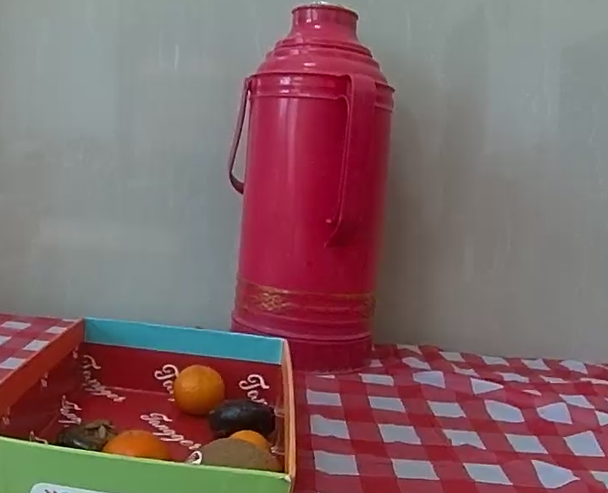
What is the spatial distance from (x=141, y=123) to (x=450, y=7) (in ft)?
1.317

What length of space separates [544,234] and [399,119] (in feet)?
0.751

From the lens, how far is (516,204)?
753mm

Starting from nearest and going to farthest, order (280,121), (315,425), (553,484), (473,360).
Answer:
(553,484)
(315,425)
(280,121)
(473,360)

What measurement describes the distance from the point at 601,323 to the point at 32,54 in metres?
0.794

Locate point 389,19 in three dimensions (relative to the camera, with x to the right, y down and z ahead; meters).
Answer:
(0.110, -0.274, 0.725)

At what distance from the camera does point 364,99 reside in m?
0.539

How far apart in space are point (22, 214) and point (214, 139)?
25.3 centimetres

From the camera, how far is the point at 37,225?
72.5cm

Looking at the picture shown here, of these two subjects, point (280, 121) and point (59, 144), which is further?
point (59, 144)

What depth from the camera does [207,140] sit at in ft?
2.385

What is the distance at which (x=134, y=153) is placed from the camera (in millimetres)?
725

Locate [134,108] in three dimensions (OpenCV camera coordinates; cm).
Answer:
(-19.4, -16.7, 71.9)

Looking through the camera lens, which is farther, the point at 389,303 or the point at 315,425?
the point at 389,303

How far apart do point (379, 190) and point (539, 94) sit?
293 mm

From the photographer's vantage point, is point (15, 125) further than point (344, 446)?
Yes

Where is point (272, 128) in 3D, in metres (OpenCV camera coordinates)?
(-0.027, -0.112, 0.593)

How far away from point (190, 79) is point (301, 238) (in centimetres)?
26.3

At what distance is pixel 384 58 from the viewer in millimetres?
729

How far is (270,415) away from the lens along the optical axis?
414 millimetres

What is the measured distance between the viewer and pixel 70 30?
2.318ft

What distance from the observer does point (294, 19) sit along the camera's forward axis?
0.621 m

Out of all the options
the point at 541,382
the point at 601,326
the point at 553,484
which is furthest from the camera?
the point at 601,326
